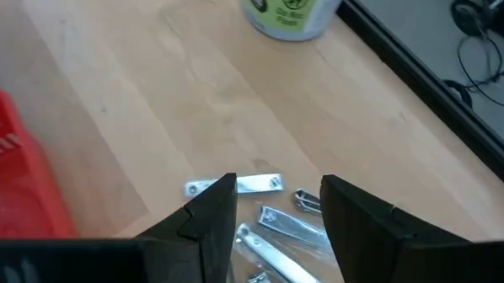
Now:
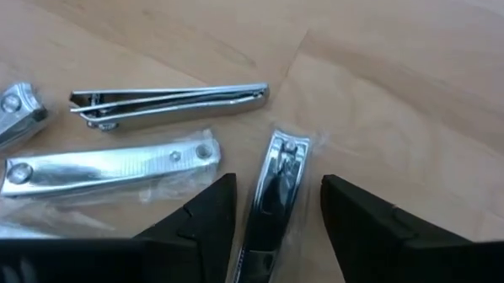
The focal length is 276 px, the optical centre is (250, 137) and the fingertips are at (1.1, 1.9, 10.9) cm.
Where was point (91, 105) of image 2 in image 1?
[302, 197]
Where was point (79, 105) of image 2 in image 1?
[298, 194]
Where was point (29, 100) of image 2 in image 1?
[280, 184]
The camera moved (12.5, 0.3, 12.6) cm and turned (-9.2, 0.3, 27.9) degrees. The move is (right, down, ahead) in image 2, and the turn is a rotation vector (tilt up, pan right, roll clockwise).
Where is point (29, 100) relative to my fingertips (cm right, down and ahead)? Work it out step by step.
Match in image 1: (280, 184)
Lens distortion: small
Without the rotation = (280, 184) rotated by (9.2, -0.3, -27.9) degrees = (286, 122)
Parallax in x = 286 - 29 = 257 px
Pixels from centre = 286 - 250 = 36 px
Depth = (focal length * move right - pixels from centre * move ahead) / parallax = (276 * 12.5 - 36 * 12.6) / 257 = (3450 - 453.6) / 257 = 2996.4 / 257 = 11.7 cm
Right of the camera = (x - centre x) * depth / focal length = (29 - 250) * 11.7 / 276 = -9.4 cm
Down from the camera = (y - centre y) * depth / focal length = (100 - 137) * 11.7 / 276 = -1.6 cm
From the fingertips = (right, down, depth) - fingertips = (-9.4, -1.6, 11.7) - (1.1, 1.9, 10.9) = (-10.5, -3.5, 0.8) cm
Between the fingers? no
